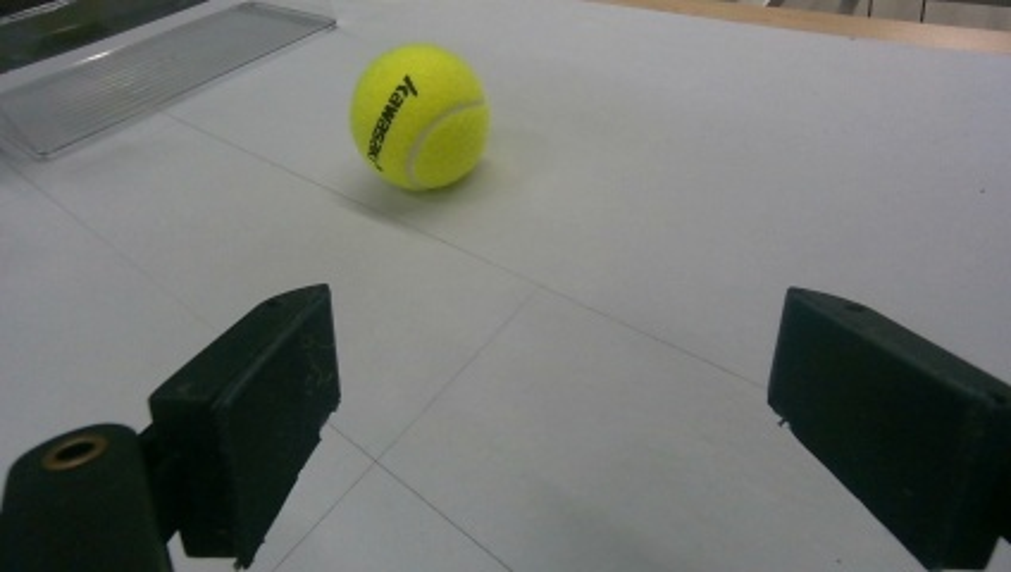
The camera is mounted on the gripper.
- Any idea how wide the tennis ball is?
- About 0.062 meters.
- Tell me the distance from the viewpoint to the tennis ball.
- About 0.223 meters.
